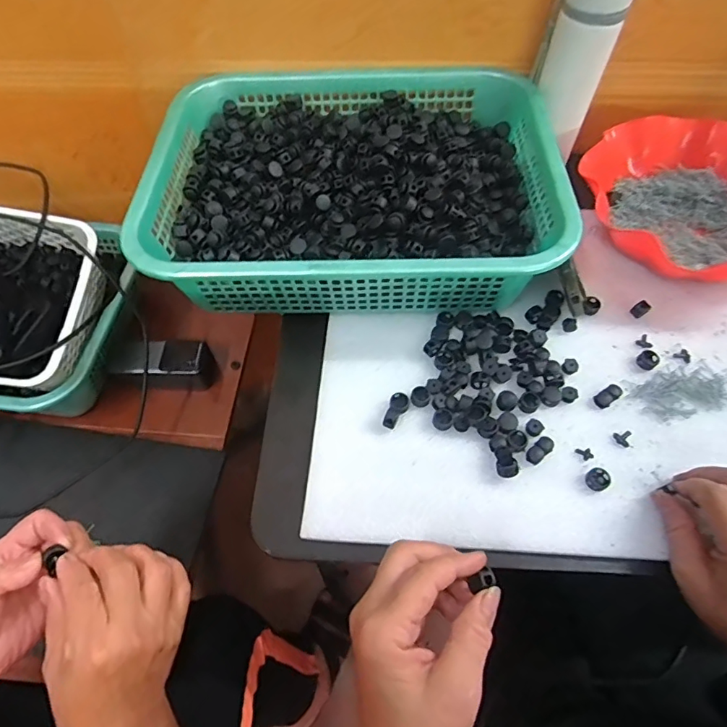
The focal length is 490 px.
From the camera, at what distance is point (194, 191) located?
49.6cm

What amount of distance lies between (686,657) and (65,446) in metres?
0.74

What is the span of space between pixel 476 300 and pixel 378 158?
0.18m

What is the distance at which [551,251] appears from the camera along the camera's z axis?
390 mm

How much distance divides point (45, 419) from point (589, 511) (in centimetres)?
67.3

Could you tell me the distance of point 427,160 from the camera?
0.50 meters

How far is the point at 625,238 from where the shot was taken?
482 millimetres

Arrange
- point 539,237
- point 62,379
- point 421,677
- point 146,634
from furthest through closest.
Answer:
point 62,379
point 539,237
point 146,634
point 421,677

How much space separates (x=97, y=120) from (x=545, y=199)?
54.9 centimetres

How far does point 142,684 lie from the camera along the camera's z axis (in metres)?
0.34

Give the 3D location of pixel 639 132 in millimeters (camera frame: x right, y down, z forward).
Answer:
(306, -256, 545)

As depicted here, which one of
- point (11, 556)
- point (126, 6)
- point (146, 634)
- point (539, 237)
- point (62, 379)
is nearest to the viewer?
point (146, 634)

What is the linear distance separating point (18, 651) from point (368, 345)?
37.1 cm

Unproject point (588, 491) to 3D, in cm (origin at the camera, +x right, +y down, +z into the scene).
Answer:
(18.1, 10.3, 39.5)

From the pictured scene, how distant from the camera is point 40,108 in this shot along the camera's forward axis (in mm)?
613

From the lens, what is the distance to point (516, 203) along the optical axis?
478 mm

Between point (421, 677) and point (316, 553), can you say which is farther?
point (316, 553)

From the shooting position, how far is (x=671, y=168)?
0.56 meters

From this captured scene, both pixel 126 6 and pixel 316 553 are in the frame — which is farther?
pixel 126 6

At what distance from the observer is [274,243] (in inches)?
19.17

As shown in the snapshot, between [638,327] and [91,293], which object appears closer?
[638,327]

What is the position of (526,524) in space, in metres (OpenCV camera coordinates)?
(0.129, 0.127, 0.388)

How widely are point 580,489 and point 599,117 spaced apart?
0.49 metres
